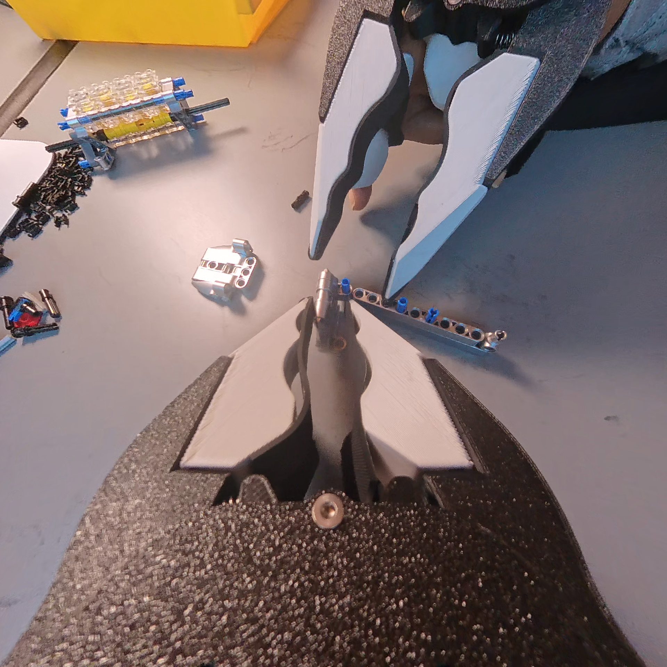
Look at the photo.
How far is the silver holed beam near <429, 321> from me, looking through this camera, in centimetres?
15.0 centimetres.

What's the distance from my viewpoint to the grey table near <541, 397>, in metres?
0.143 metres.

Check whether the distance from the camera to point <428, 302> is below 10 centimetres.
No.

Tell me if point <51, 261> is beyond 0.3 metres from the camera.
No.

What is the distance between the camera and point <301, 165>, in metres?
0.217 metres.

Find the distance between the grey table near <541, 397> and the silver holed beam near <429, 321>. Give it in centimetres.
6.8 centimetres.

